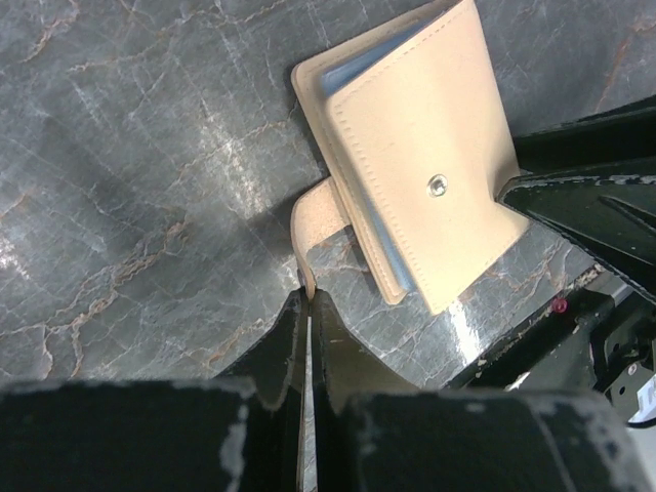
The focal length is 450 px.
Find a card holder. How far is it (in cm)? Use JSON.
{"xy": [410, 128], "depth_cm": 15.7}
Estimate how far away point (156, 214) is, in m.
0.147
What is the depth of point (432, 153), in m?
0.165
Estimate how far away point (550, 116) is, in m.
0.216
